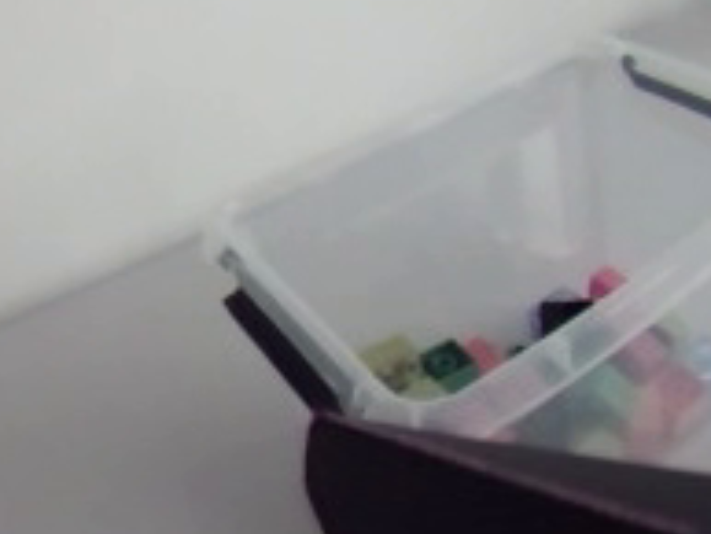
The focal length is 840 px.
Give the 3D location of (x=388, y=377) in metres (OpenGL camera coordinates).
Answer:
(0.020, -0.060, -0.461)

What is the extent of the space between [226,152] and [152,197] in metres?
0.08

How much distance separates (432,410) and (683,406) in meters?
0.22

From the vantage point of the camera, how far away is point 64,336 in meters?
0.63

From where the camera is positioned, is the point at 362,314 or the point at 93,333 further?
the point at 93,333

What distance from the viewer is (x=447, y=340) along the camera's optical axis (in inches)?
19.65

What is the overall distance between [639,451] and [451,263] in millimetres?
155

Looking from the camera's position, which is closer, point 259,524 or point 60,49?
point 259,524

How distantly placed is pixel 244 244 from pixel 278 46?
14.23 inches

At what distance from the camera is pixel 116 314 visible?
2.129 feet

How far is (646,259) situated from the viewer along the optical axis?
1.705 feet

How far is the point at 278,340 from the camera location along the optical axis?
0.35 meters

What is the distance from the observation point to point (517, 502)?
0.255ft

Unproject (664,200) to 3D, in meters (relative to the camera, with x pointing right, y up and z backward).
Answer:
(0.195, 0.036, -0.493)

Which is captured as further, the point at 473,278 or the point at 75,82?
the point at 75,82

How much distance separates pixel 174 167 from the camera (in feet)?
2.28

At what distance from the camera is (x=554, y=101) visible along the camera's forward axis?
49.7 centimetres

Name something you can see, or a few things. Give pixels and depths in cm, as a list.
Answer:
- container [628, 222]: 52.3 cm
